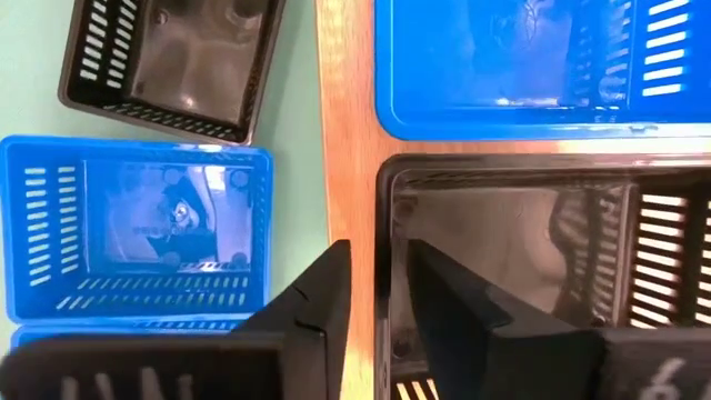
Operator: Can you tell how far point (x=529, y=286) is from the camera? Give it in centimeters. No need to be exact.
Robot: 17 centimeters.
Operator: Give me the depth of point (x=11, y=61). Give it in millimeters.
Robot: 245 millimeters.
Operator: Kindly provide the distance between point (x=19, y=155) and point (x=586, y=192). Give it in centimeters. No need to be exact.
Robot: 31 centimeters.
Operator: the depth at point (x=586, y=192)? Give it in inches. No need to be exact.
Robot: 7 inches.
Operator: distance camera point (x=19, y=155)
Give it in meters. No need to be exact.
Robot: 0.21 meters.
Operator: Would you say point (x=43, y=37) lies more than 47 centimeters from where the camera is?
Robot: No.
